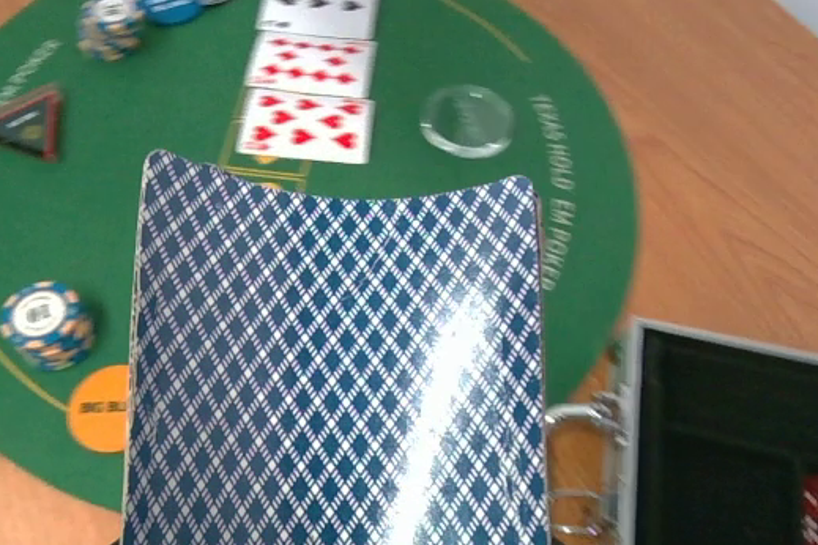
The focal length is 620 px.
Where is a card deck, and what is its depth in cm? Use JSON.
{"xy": [292, 63], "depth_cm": 44.7}
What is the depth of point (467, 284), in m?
0.08
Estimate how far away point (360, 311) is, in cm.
8.3
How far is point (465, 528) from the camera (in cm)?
7.4
